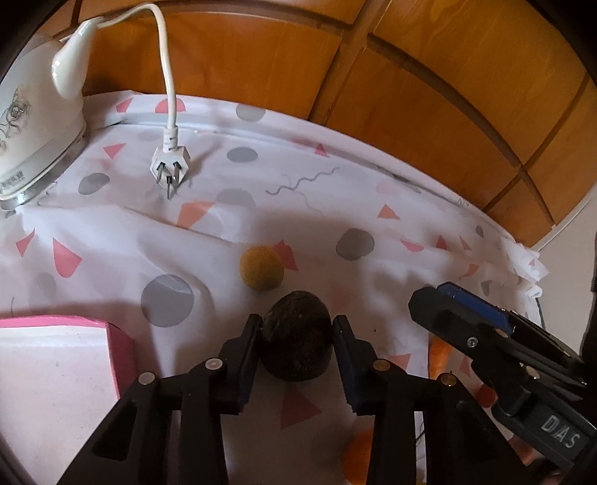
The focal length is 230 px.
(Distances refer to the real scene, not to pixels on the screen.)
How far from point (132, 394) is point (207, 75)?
29.7cm

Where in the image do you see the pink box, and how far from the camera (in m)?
(119, 347), 0.074 m

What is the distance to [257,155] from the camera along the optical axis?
0.689 ft

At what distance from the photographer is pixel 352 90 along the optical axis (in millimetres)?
211

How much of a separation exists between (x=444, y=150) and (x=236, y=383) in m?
0.375

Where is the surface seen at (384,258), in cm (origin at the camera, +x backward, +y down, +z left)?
(-18.7, -0.1, -7.6)

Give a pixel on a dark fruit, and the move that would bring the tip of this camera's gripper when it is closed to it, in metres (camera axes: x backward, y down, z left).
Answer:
[297,338], offset (0.029, 0.001, -0.001)

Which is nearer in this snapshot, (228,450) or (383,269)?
(228,450)

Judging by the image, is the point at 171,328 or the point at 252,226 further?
the point at 252,226

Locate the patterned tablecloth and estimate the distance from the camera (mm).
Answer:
(373, 194), 237 mm

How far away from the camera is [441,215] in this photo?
10.82 inches

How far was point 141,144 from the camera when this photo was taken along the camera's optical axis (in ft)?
0.561

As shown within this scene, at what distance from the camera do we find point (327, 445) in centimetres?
10.2

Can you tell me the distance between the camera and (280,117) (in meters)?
0.209

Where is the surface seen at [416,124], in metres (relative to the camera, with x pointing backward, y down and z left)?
(-0.237, -0.182, -0.163)

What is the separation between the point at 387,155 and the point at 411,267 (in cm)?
15.4

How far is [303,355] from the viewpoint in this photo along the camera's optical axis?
0.330 ft

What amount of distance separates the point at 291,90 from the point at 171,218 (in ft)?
0.663

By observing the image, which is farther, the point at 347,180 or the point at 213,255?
the point at 347,180

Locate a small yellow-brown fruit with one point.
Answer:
(261, 268)

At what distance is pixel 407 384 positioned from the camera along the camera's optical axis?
2.52 inches
